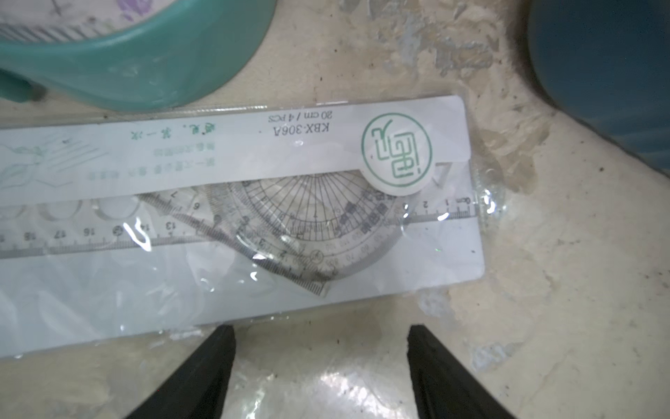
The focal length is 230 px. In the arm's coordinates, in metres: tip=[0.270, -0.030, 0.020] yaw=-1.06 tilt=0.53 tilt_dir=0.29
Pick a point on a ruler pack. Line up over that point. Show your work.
Ruler pack: at (253, 218)
Where the gripper would land: (326, 331)
Error right in the picture ~ -0.030 m
Error up in the picture ~ 0.045 m
Picture right, in the arm's axes = (cos(yaw), sin(yaw)) = (cos(-1.06), sin(-1.06)) = (0.489, -0.872)
Picture up, in the arm's axes = (-sin(yaw), cos(yaw)) = (0.872, 0.489)
Move = error right * picture right + error up * picture up = -0.030 * (0.489, -0.872) + 0.045 * (0.872, 0.489) = (0.025, 0.048) m
Goal = tip + move = (0.270, -0.030) + (0.025, 0.048) = (0.295, 0.018) m
Distance to move = sqrt(0.025**2 + 0.048**2) = 0.054 m
Lined up to begin with (within 0.02 m)? 0.054 >= 0.02, so no
